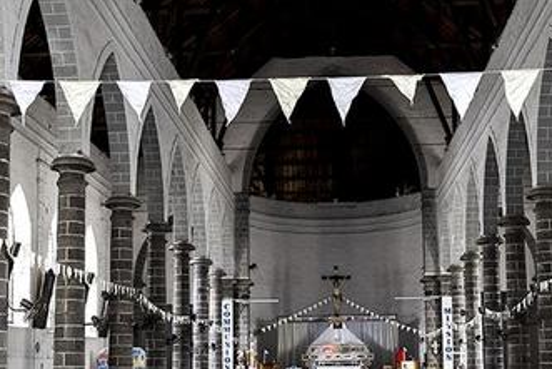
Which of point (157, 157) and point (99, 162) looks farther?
point (99, 162)

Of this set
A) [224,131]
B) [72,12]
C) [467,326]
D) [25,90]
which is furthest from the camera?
[224,131]

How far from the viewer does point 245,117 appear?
3619cm

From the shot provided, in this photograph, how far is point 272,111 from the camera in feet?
120

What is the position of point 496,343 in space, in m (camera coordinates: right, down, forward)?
(6.78, 4.88, 24.91)

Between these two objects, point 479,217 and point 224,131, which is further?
point 224,131

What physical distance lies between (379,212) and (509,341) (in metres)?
17.4

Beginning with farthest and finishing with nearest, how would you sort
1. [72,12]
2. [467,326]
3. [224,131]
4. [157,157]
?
[224,131], [467,326], [157,157], [72,12]

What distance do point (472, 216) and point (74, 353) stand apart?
16505mm

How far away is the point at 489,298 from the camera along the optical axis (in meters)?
23.2

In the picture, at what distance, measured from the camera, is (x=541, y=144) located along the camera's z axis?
18.0 metres

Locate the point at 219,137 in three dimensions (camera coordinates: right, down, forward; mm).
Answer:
(-2339, -1858, 34681)

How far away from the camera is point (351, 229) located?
39.9m

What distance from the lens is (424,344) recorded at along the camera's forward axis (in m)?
36.1

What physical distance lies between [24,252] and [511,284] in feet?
45.4

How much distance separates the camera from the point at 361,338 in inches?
1531

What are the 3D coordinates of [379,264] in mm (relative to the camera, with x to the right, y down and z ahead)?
(4932, 3851, 39108)

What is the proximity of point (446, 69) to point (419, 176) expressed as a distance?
705cm

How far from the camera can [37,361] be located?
2462 centimetres

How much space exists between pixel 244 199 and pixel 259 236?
3739mm

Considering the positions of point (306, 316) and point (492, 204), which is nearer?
point (492, 204)

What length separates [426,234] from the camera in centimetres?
3513

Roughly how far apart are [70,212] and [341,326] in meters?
23.3
